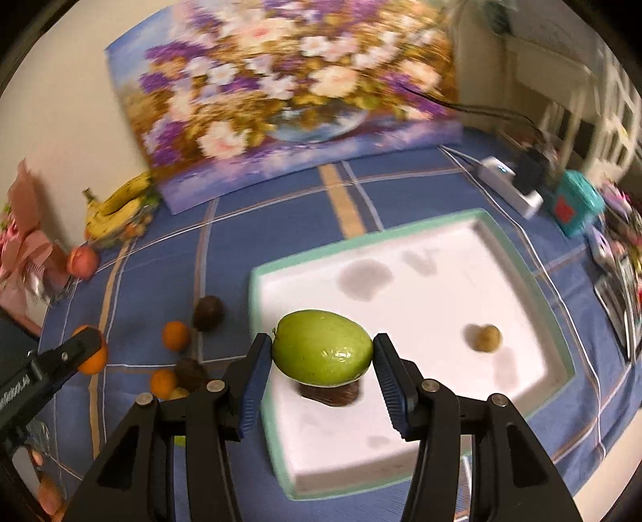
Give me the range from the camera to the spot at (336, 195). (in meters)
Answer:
0.335 m
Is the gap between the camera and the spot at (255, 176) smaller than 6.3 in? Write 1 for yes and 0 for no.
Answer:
0
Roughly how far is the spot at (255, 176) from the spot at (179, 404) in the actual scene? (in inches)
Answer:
15.4 in
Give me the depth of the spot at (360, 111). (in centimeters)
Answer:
33.2 cm
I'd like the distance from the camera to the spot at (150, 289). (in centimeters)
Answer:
30.8 cm
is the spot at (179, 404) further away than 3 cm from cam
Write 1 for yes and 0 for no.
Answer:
1
